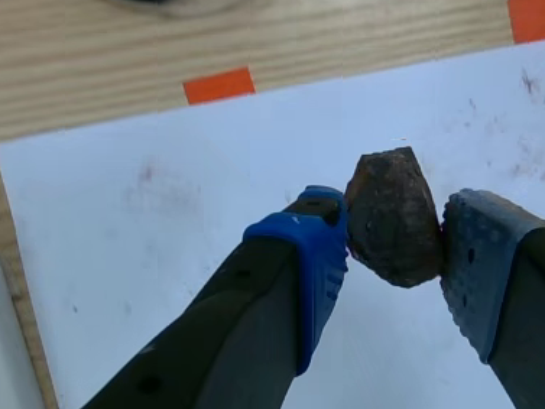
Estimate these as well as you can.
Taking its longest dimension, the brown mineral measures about 33 millimeters.
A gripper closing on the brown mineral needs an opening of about 22 millimeters.
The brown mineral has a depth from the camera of 134 millimeters.
